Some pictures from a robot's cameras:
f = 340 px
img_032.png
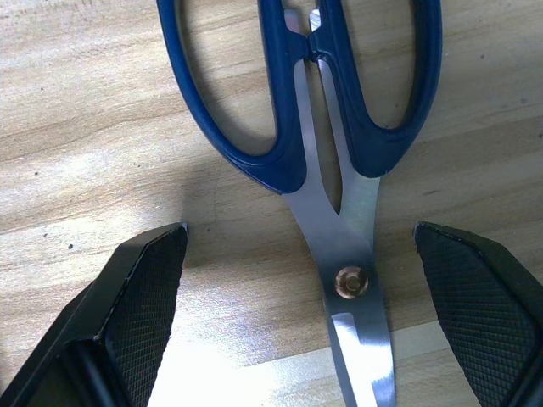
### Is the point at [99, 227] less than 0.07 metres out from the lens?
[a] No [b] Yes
a

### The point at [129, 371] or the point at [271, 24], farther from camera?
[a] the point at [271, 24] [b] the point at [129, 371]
a

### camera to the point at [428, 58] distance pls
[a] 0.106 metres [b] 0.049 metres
a

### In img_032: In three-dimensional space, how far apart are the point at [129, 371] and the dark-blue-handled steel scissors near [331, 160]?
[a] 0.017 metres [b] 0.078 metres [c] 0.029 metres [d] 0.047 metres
b

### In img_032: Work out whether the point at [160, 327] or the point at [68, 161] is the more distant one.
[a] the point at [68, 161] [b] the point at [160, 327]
a

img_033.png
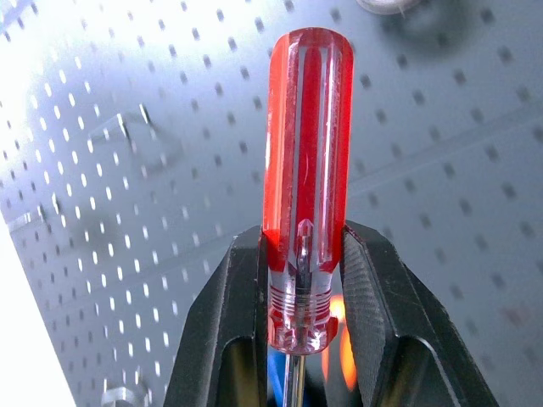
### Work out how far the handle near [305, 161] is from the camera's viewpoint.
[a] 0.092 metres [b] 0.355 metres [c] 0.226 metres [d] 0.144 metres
a

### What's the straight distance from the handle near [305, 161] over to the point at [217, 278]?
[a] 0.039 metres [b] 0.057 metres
a

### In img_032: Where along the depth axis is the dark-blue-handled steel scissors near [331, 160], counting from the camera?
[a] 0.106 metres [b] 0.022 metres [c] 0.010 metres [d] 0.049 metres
a

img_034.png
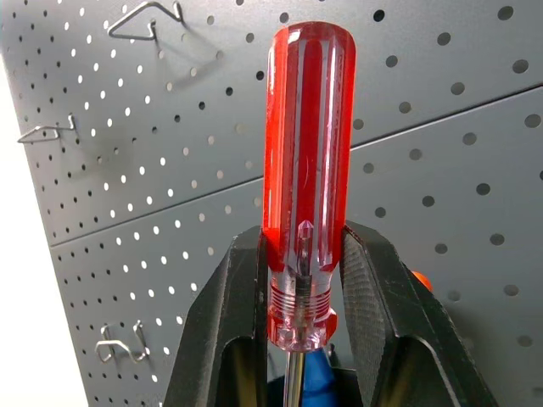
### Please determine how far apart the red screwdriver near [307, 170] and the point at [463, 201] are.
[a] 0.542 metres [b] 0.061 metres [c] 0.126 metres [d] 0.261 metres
c

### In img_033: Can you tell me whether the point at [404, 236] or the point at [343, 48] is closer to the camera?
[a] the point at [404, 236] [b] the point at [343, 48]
b

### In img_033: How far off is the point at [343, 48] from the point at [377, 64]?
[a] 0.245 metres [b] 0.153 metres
b

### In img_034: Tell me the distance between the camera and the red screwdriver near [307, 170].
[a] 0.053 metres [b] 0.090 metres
b

